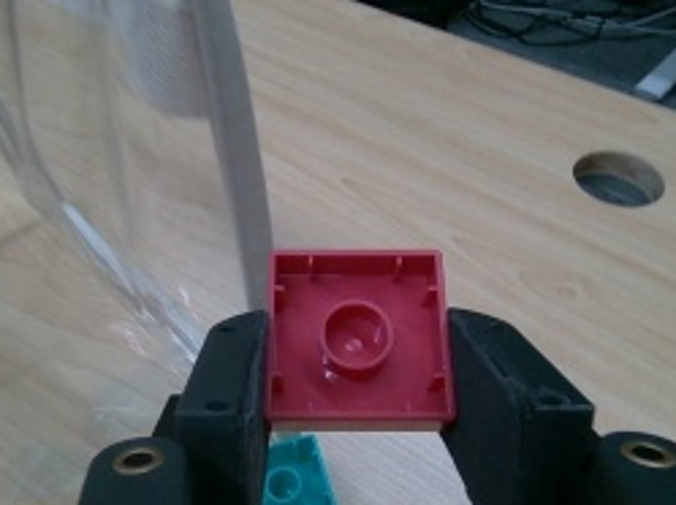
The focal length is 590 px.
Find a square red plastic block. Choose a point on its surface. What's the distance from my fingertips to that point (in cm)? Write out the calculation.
Where the fingertips would meet: at (352, 349), depth ≈ 11.2 cm
Square red plastic block: at (357, 302), depth ≈ 9.8 cm
Ahead = object depth − fingertip depth = 9.8 − 11.2 = -1.4 cm
Right of the fingertips ≈ 0.0 cm
Down from the fingertips ≈ -0.9 cm
Distance = √(ahead² + right² + down²) = √((-1.4)² + 0.0² + (-0.9)²) = 1.7 cm
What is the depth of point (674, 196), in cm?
32.5
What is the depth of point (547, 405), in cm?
7.0
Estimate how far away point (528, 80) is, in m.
0.400
